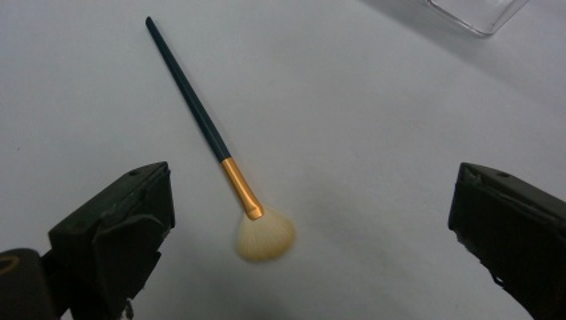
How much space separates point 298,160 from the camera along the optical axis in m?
0.162

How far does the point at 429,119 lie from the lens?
0.165 metres

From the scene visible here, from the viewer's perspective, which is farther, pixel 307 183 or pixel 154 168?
pixel 307 183

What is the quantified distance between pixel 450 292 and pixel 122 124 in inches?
7.91

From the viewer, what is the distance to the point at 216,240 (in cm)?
15.3

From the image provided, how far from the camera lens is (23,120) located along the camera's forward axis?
175 mm

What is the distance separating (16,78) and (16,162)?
5.6 centimetres

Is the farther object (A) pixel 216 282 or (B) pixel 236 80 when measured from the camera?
(B) pixel 236 80

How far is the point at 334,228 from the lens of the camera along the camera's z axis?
152 millimetres

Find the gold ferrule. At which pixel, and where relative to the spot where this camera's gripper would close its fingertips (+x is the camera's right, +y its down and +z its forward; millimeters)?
[242,188], offset (-30, 9, 44)

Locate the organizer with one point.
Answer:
[477,12]

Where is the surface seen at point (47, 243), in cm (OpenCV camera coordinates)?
(-12.8, 4.6, 15.7)

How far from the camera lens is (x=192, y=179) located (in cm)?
16.2

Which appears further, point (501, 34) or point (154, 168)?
point (501, 34)

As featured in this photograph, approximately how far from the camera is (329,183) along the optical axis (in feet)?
0.518

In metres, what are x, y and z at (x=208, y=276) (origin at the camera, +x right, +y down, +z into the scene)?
(-0.038, 0.060, 0.149)

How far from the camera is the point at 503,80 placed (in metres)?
0.169

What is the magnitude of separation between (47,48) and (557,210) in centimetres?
26.0

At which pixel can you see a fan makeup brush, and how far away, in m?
[199, 120], 0.168 m

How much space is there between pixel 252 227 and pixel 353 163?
0.211ft
